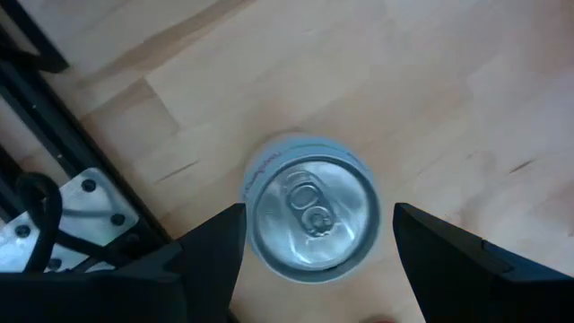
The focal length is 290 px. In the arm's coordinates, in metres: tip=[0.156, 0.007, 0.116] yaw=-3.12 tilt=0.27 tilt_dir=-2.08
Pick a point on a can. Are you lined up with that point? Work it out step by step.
Can: at (309, 197)
Going straight down, the gripper lands at: (297, 190)
Gap right in the picture ≈ 0.007 m
Gap up in the picture ≈ -0.004 m
Picture right, in the arm's axes = (cos(yaw), sin(yaw)) = (cos(-3.12), sin(-3.12)) = (-1.000, -0.022)
Picture up, in the arm's axes = (-sin(yaw), cos(yaw)) = (0.022, -1.000)
Move = gap right * picture right + gap up * picture up = 0.007 * (-1.000, -0.022) + (-0.004) * (0.022, -1.000) = (-0.007, 0.004) m
New position = tip + move = (0.156, 0.007) + (-0.007, 0.004) = (0.149, 0.011) m
Length of the move = sqrt((-0.007)^2 + 0.004^2) = 0.008 m
Lined up (within 0.02 m)? 0.008 < 0.02, so yes
